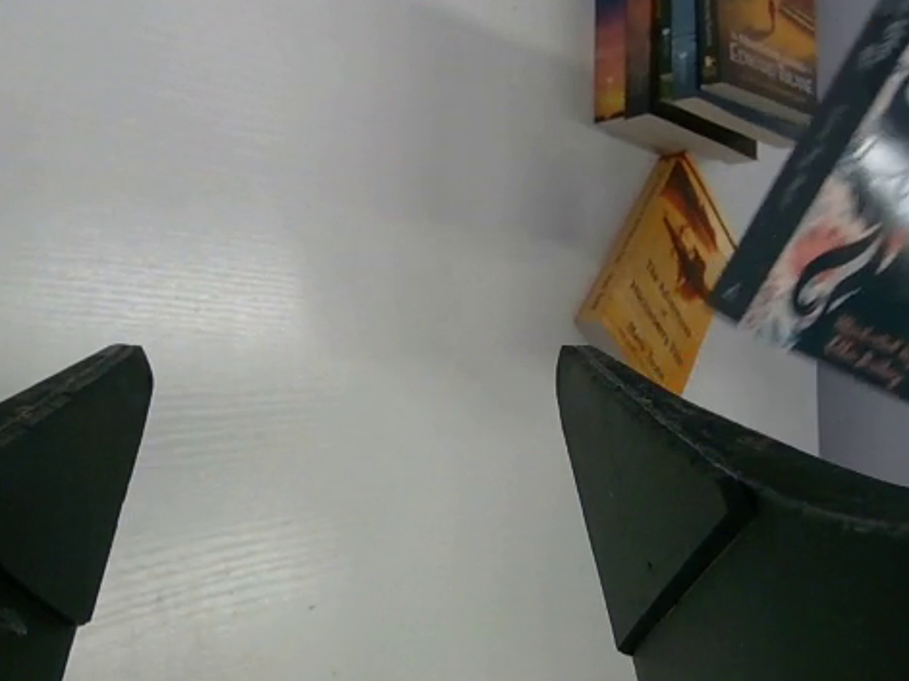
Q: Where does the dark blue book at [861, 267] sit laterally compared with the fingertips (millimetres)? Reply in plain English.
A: The TCP must translate sideways to align with the dark blue book at [861, 267], by 195 mm to the right.
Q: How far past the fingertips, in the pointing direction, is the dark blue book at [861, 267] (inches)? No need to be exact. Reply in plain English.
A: Moving straight along its axis, the tool tip reaches the level of the dark blue book at [861, 267] after 4 in.
